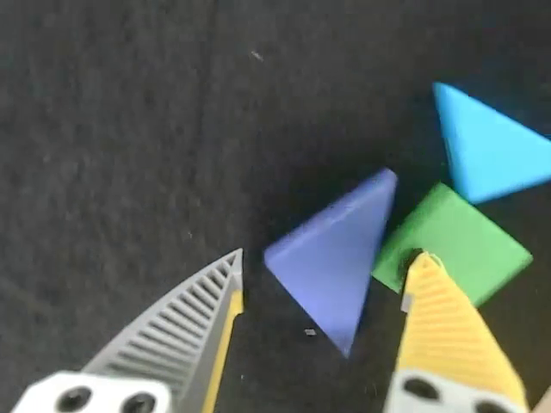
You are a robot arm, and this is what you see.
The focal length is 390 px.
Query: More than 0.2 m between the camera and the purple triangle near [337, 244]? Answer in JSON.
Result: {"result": false}
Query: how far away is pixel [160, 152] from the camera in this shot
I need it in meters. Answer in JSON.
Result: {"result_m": 0.113}
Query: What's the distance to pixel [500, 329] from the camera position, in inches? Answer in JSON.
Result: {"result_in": 5.3}
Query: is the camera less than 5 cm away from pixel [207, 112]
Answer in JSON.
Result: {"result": false}
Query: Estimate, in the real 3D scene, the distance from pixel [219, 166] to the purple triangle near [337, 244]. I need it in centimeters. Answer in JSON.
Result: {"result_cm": 4.1}
